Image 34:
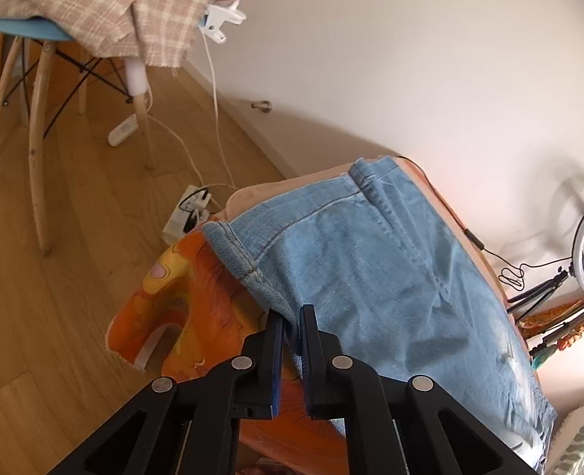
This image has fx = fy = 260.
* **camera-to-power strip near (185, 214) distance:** 0.510 m
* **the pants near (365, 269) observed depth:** 0.214 m
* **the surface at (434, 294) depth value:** 0.250 m
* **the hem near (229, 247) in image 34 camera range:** 0.155 m
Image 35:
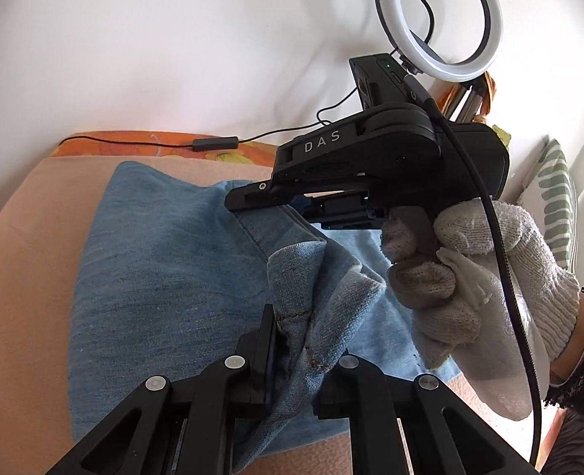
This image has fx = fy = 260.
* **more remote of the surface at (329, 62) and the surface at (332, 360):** The surface at (329, 62)
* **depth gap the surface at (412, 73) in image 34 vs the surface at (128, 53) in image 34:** 0.340 m
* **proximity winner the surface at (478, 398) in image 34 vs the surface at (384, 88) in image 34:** The surface at (478, 398) in image 34
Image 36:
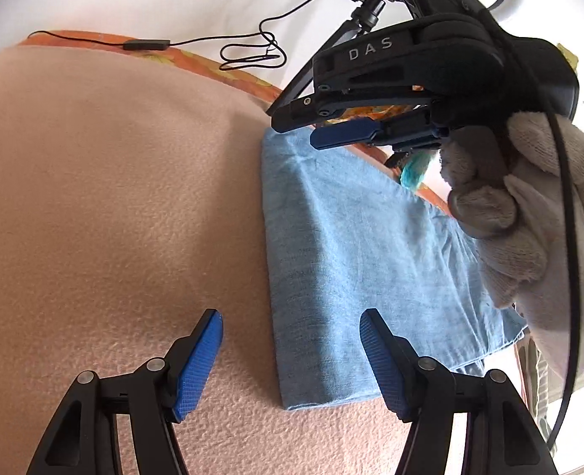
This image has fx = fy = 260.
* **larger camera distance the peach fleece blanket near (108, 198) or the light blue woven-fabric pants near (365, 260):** The light blue woven-fabric pants
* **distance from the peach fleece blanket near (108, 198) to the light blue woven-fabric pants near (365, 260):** 0.190 m
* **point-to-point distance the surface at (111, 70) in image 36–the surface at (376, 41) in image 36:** 0.267 m
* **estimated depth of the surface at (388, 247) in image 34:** 0.254 m
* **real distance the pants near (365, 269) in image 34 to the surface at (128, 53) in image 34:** 0.356 m
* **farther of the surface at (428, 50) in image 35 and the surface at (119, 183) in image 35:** The surface at (428, 50) in image 35
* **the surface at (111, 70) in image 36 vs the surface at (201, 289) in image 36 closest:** The surface at (201, 289) in image 36
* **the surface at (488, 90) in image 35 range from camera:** 0.333 m
